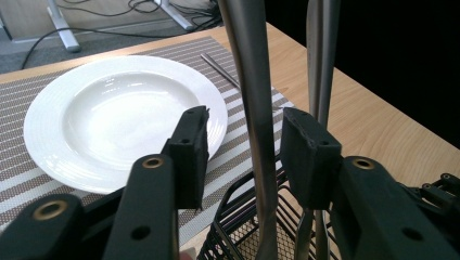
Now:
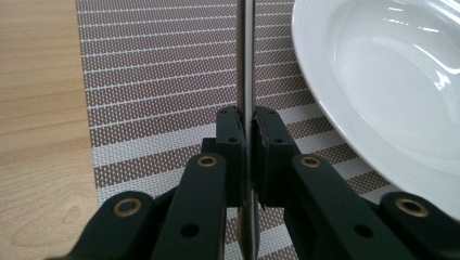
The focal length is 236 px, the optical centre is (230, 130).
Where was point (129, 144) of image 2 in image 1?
out of view
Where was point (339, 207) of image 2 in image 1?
on the gripper
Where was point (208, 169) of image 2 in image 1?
on the gripper
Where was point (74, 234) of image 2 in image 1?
out of view
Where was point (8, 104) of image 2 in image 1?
out of view
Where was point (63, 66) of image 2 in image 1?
out of view
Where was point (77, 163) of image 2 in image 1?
out of view
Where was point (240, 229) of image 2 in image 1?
on the gripper
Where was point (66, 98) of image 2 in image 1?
out of view
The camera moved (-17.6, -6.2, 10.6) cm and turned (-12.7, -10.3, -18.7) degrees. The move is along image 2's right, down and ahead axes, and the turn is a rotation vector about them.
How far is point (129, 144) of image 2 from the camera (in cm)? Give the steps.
Match in image 1: out of view, so can't triangulate
Estimated depth: about 13.3 cm
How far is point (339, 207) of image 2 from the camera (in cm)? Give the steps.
Match in image 1: it moves with the camera, so can't triangulate
Estimated depth: about 5.6 cm
